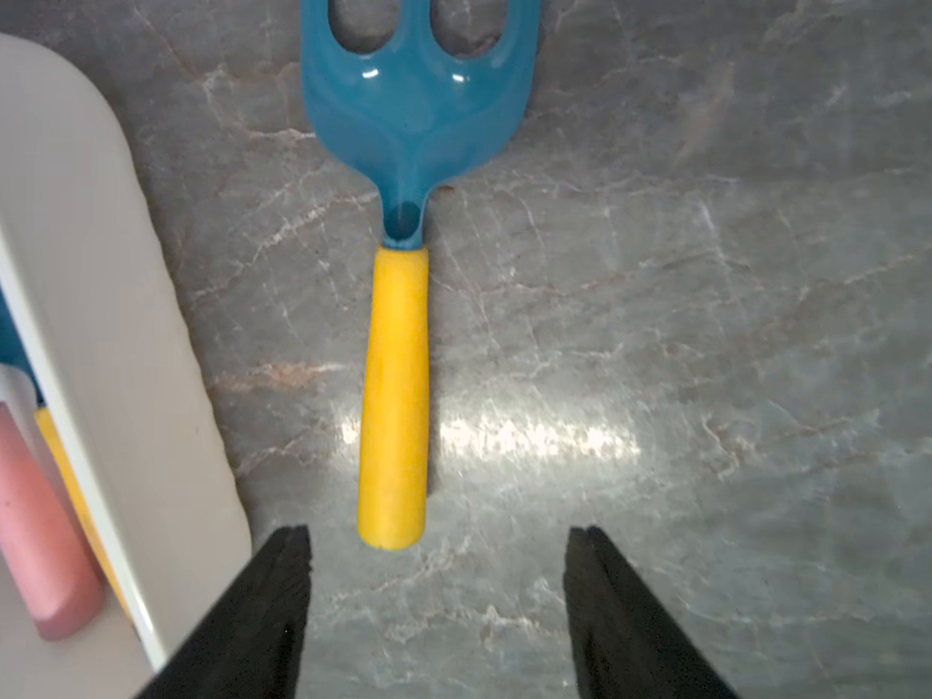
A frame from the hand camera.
Test item: indicate whether the pink handle at (35,531) is located left or right of the gripper.
Answer:
Left
If the end effector travels 10 centimetres straight along where it's pointed, does it stop short of the pink handle at (35,531)?
Answer:
No
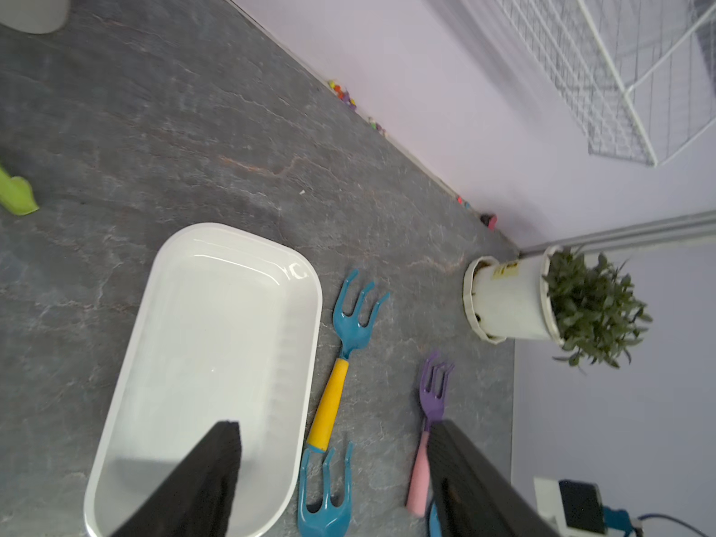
Test item: indicate whether the pink handle at (417,497) is located left or right of the gripper.
Answer:
Right
If the end effector travels 12 centimetres straight along where it's pointed, does it stop short of the pink handle at (417,497)?
Answer:
Yes
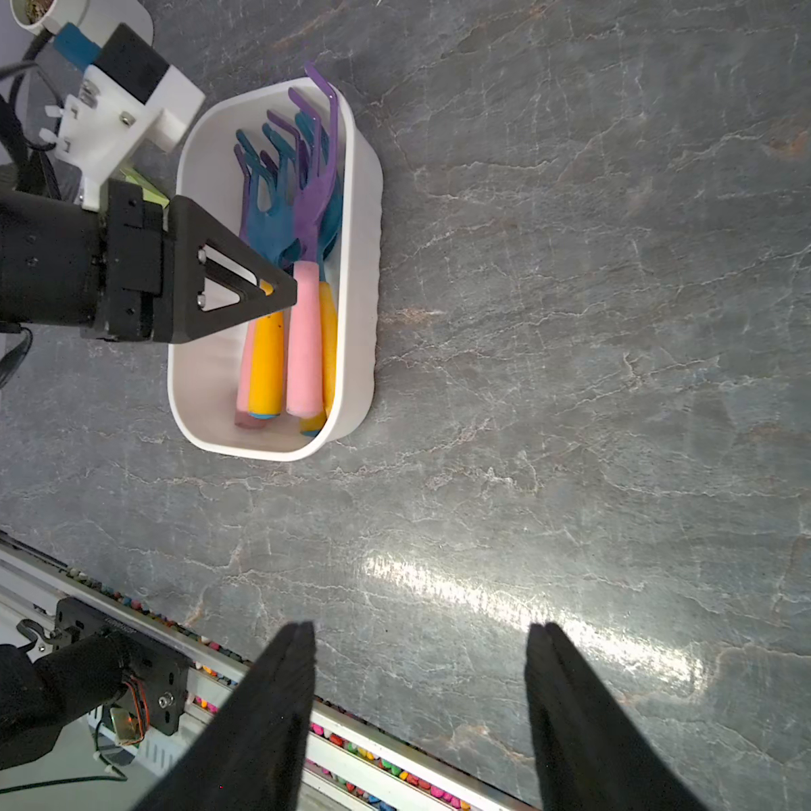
Test item: indicate whether the white storage box at (203,361) is located left or right of the gripper.
Answer:
Left
If the end effector travels 16 centimetres straight along where it's pointed, does it stop short of the white storage box at (203,361)?
Answer:
Yes
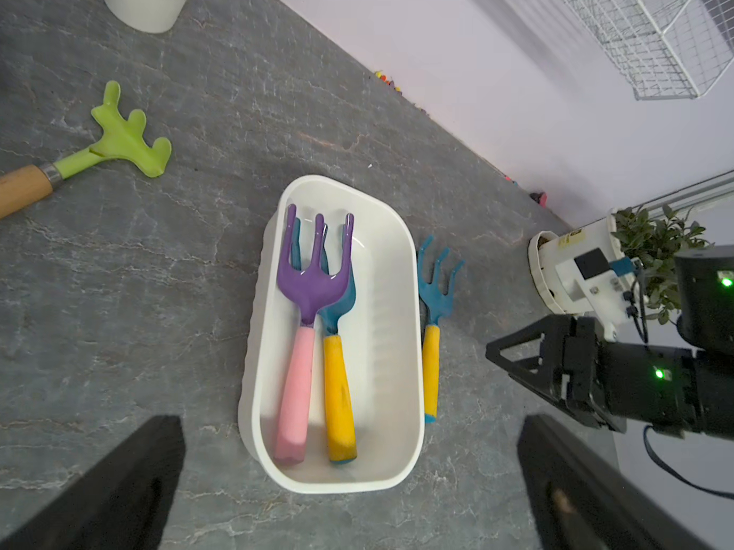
Test item: indicate whether the pink handle at (292,429) is located left or right of the gripper.
Answer:
Left
If the end effector travels 20 centimetres straight along where it's pointed, does it stop short of the yellow handle at (341,440)?
Answer:
No
